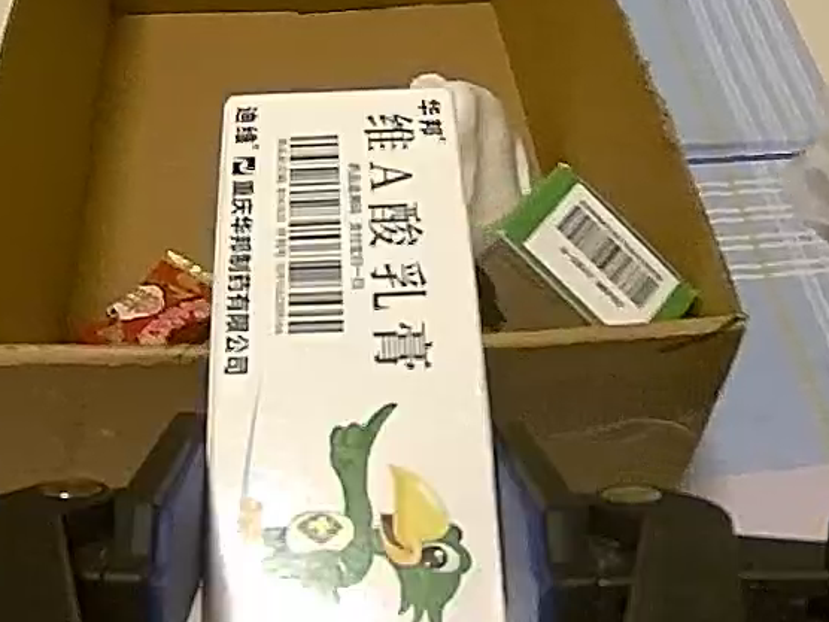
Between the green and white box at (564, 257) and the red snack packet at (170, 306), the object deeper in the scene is the red snack packet.
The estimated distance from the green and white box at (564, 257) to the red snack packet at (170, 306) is 18.2 centimetres.
